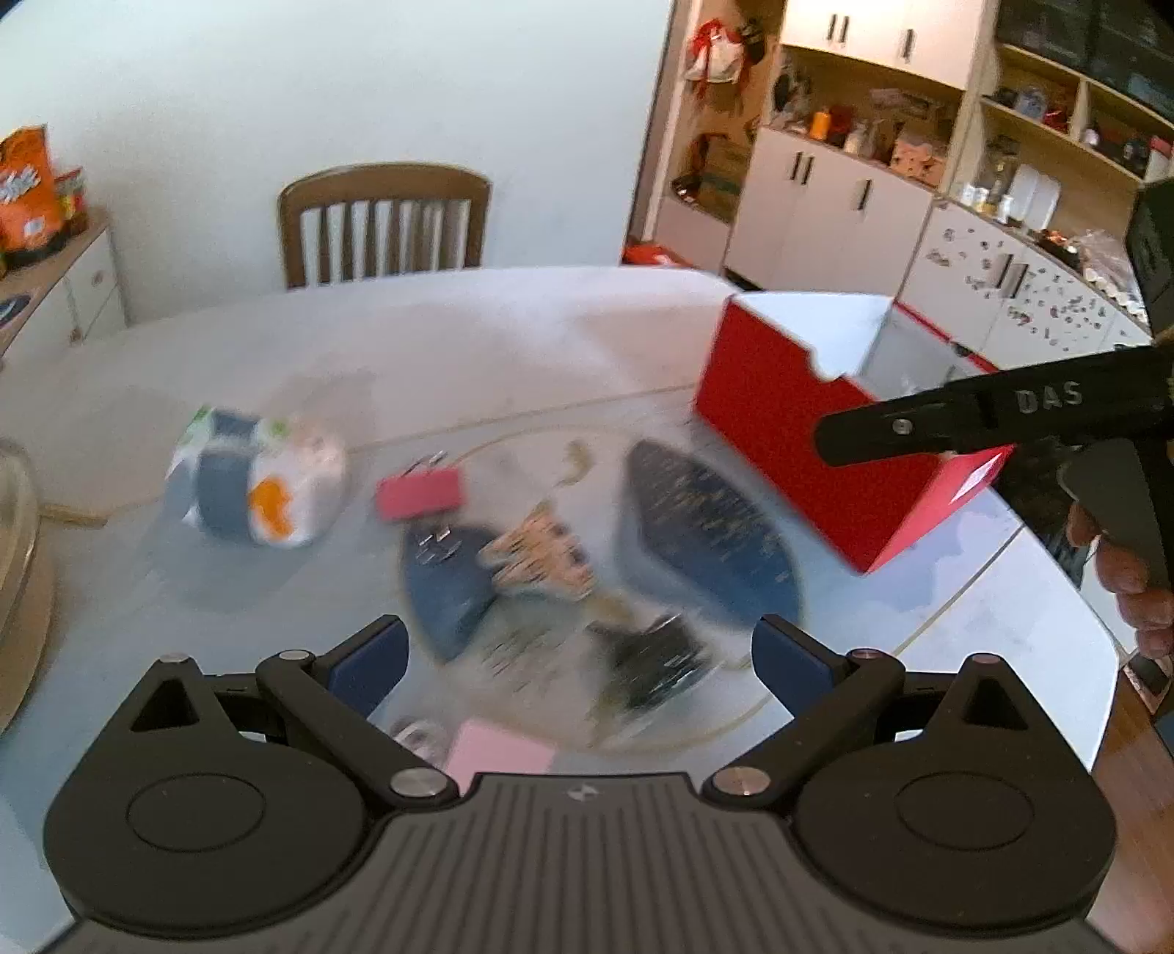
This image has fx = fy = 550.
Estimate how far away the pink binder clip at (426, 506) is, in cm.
32.7
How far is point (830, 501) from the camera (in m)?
0.362
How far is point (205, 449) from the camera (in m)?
0.276
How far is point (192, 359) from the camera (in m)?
0.421
